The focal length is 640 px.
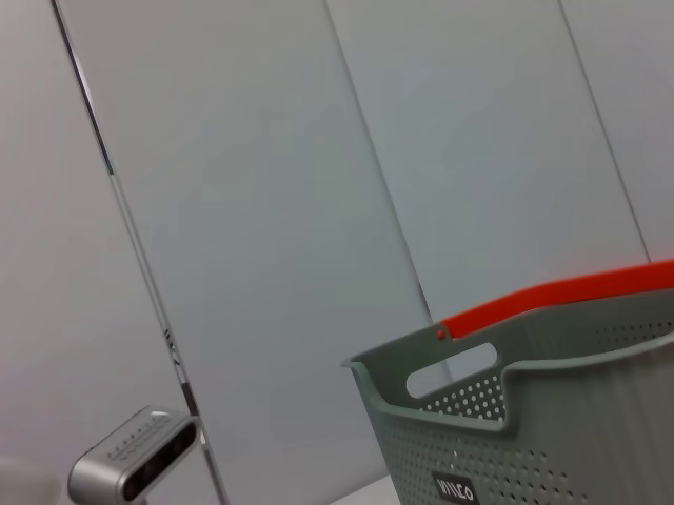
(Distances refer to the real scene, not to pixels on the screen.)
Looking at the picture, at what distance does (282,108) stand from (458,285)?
350 millimetres

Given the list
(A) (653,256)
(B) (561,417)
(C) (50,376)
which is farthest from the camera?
(C) (50,376)

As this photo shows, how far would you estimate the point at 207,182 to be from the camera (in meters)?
0.860

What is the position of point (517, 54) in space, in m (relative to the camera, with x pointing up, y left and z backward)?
(0.209, -0.182, -0.670)

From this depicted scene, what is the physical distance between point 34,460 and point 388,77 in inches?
25.80

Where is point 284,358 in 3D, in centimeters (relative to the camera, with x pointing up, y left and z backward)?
(-14.1, 7.9, -86.4)

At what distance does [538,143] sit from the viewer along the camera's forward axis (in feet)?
2.211

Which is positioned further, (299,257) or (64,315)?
(299,257)

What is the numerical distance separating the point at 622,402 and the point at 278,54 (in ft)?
2.428

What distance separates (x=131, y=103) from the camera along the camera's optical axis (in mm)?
840

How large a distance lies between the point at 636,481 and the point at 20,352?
692 millimetres

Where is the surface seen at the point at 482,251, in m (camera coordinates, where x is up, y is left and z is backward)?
(0.003, -0.175, -0.798)

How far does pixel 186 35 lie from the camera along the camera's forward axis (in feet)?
2.864

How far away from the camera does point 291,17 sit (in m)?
0.926

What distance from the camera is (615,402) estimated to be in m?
0.308

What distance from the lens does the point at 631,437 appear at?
309 mm

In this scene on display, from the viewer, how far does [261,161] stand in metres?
0.889

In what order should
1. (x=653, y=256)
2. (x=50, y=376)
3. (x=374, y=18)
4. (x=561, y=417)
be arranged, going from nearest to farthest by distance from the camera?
(x=561, y=417) → (x=653, y=256) → (x=50, y=376) → (x=374, y=18)

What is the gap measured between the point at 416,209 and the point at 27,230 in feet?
1.645

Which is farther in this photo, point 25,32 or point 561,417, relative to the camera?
point 25,32

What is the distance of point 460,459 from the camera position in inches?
17.14

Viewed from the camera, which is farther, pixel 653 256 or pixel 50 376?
pixel 50 376

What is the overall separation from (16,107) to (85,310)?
265 mm
